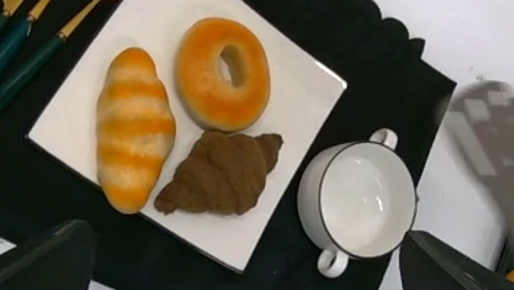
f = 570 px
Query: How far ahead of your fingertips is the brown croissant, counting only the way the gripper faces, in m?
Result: 0.216 m
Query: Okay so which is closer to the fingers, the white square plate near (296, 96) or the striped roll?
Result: the striped roll
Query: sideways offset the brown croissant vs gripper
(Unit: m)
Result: left 0.034 m
